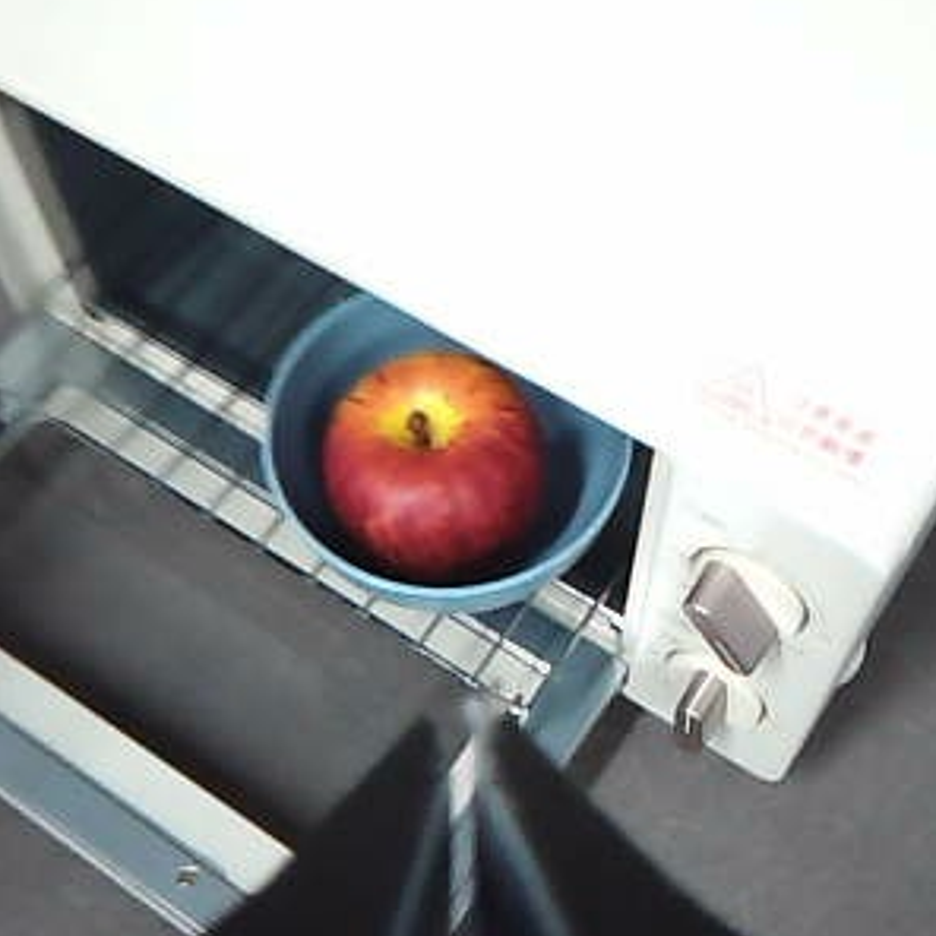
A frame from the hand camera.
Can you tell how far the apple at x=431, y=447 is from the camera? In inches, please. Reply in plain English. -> The distance from the camera to the apple at x=431, y=447 is 17.6 in.
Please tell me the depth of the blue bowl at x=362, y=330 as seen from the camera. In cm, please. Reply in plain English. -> Seen from the camera, the blue bowl at x=362, y=330 lies at a depth of 47.0 cm.
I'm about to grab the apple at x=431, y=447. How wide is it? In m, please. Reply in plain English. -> The apple at x=431, y=447 has a width of 0.070 m.
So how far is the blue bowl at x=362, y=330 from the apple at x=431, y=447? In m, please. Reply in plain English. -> Taking depth into account, the blue bowl at x=362, y=330 and the apple at x=431, y=447 are 0.051 m apart.
